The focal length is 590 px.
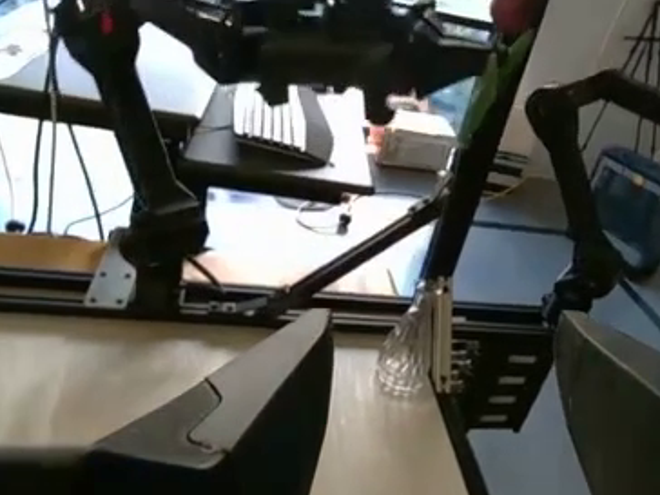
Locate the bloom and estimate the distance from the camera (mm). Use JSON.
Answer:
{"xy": [515, 2], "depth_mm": 570}

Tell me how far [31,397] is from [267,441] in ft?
2.193

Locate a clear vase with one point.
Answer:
(412, 347)

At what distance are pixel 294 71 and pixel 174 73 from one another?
2.466 feet

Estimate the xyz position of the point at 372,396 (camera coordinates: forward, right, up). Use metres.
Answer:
(0.736, 0.055, -0.185)

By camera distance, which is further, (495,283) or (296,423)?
(495,283)

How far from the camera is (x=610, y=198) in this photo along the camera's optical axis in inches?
115.22

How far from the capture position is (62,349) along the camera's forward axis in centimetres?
71.6

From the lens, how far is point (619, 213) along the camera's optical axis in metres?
2.910

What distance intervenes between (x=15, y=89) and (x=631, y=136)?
345.9 centimetres

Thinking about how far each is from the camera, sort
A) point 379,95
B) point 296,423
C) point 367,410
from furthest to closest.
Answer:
point 367,410 > point 379,95 > point 296,423

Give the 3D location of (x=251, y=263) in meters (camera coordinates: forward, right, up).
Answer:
(0.866, -0.111, -0.023)

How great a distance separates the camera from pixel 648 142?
11.144 ft

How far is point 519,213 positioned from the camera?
3268 mm

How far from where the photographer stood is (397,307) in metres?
0.874

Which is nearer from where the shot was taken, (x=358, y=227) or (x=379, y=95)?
(x=379, y=95)

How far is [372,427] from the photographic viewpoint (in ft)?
2.276

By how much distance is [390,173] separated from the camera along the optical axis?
338.5 cm

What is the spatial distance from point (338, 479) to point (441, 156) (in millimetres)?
3073
